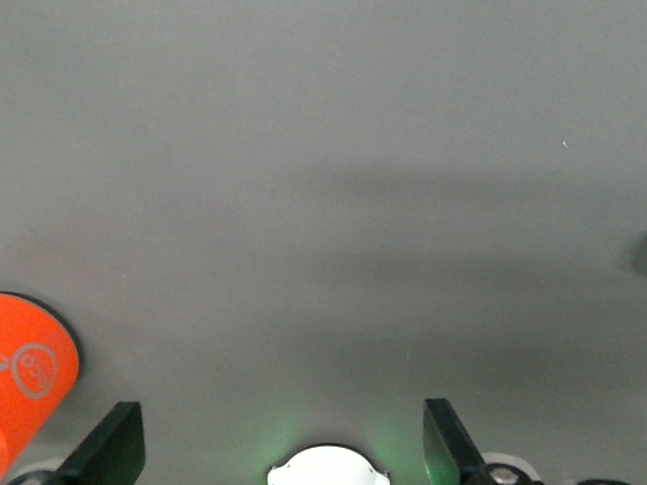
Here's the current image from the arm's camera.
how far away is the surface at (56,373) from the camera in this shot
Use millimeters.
about 593 mm
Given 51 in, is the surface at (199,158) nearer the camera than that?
yes
